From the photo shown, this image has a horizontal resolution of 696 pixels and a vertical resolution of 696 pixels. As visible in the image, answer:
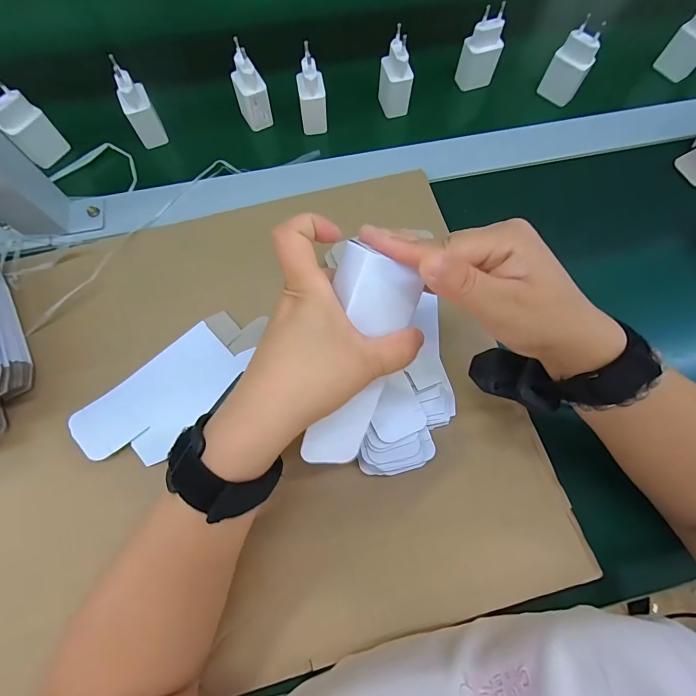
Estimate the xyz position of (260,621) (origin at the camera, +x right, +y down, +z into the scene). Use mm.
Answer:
(-62, 196, 266)

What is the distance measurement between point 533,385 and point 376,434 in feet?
0.381

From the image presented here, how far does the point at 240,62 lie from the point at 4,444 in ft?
1.358

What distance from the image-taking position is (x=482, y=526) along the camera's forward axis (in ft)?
0.977

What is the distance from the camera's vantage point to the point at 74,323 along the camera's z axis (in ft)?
1.100

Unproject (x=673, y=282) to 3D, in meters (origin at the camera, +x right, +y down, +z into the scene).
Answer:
(0.406, -0.082, 0.463)

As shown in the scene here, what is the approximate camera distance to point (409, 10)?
0.641 meters

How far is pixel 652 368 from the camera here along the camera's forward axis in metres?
0.201

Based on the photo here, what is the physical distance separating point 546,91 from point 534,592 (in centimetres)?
53.0

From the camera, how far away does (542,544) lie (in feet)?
0.929

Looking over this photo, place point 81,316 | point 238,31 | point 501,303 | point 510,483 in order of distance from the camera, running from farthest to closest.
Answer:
point 238,31 > point 81,316 > point 510,483 > point 501,303

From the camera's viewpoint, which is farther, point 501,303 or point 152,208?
point 152,208

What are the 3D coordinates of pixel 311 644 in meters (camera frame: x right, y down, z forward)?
(-0.026, 0.209, 0.262)

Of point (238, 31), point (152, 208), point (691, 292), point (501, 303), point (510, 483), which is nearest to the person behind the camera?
point (501, 303)

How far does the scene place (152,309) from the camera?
1.287 feet

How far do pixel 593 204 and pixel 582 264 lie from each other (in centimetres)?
9.0

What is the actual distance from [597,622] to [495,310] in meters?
0.170

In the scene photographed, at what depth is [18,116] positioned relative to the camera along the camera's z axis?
37.0cm

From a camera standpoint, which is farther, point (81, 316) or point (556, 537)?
point (81, 316)

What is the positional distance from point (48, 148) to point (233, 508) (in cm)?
45.0

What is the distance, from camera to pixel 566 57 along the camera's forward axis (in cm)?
41.3

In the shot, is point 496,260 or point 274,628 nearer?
point 496,260

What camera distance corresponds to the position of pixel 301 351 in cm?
18.2
